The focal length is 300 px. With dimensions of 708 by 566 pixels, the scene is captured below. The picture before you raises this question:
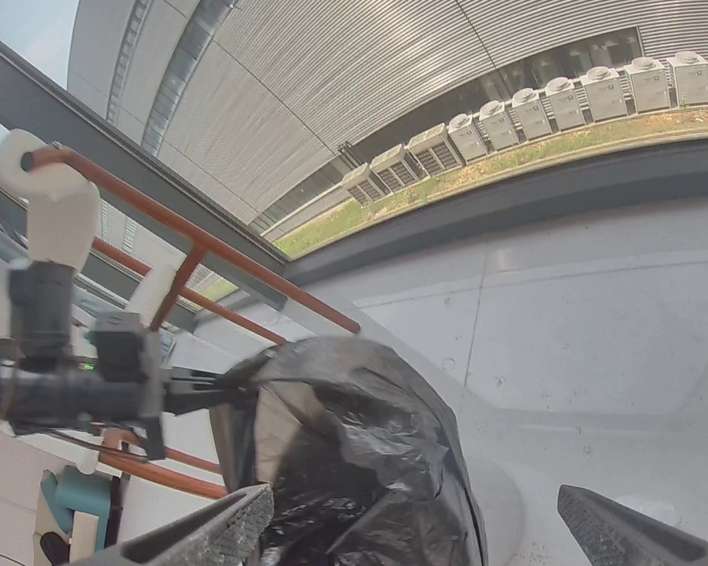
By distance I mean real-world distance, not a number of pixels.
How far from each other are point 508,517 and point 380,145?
0.738m

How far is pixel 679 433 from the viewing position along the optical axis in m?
0.179

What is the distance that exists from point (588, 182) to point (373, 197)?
1.574 ft

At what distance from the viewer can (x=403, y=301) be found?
64.6cm

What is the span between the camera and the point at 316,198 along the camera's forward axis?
2.927ft

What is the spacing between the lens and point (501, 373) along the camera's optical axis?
1.297 feet

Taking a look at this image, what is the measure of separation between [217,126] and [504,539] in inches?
43.63

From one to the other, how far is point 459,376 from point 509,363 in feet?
0.284

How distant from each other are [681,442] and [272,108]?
3.238 ft

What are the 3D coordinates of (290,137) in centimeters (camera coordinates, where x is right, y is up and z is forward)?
(-17.1, 37.6, 76.6)

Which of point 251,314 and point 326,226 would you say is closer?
point 326,226

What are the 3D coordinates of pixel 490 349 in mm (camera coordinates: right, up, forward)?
(215, -100, 433)

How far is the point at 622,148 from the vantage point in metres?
0.373

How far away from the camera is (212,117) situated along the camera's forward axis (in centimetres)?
78.5

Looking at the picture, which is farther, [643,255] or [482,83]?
[482,83]

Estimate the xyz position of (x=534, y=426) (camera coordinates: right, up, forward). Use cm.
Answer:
(23.4, -18.4, 31.6)

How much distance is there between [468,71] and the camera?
1.515 ft

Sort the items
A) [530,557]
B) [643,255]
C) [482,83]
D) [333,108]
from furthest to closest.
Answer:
[333,108], [482,83], [643,255], [530,557]

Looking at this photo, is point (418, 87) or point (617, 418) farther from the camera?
point (418, 87)

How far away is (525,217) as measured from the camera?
50.3 centimetres

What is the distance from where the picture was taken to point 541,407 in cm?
32.4

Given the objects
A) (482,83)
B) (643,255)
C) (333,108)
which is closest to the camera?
(643,255)

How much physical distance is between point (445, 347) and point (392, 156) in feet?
1.421
